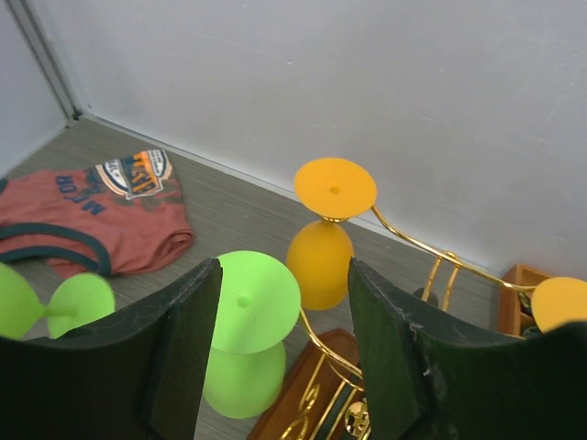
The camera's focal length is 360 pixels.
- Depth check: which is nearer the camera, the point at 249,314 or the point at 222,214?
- The point at 249,314.
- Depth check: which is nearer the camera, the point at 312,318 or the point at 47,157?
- The point at 312,318.
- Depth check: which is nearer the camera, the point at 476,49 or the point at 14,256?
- The point at 476,49.
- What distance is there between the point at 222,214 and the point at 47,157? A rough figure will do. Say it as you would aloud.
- Three hundred fifty-eight millimetres.
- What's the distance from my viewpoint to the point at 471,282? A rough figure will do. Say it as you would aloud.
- Five hundred sixty-seven millimetres.
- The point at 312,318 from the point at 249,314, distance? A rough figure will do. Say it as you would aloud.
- Three hundred one millimetres.
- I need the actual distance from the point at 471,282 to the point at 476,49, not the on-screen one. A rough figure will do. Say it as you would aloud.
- Three hundred forty-eight millimetres.
